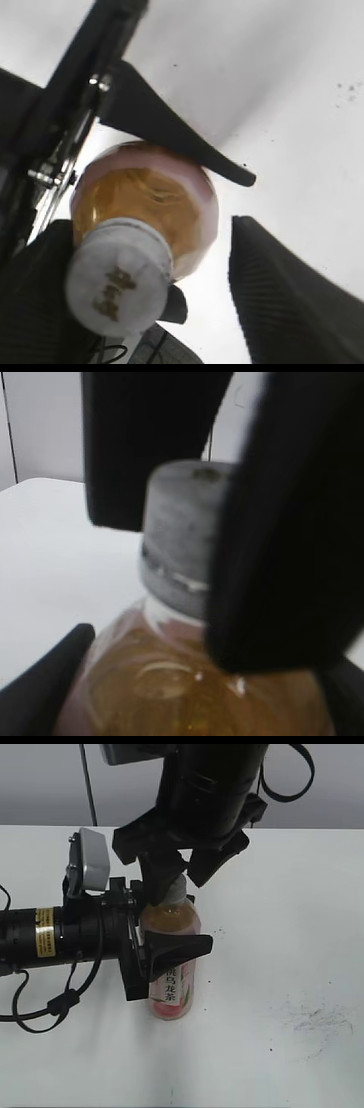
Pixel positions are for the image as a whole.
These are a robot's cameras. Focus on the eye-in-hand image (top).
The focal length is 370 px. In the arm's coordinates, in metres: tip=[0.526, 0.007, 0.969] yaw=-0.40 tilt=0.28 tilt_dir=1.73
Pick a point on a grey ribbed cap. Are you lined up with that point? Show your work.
Grey ribbed cap: at (116, 277)
Spot straight below the gripper: (153, 245)
Error right in the image ≈ -0.007 m
Error up in the image ≈ 0.003 m
Image right, in the arm's axes = (cos(yaw), sin(yaw)) = (cos(-0.40), sin(-0.40)) = (0.921, -0.389)
Image up, in the arm's axes = (-sin(yaw), cos(yaw)) = (0.389, 0.921)
Move = error right × image right + error up × image up = -0.007 × (0.921, -0.389) + 0.003 × (0.389, 0.921) = (-0.005, 0.005) m
Target = tip + move = (0.526, 0.007) + (-0.005, 0.005) = (0.521, 0.012) m
Distance to move = √((-0.005)² + 0.005²) = 0.007 m
Lined up (within 0.02 m)? 0.007 < 0.02, so yes
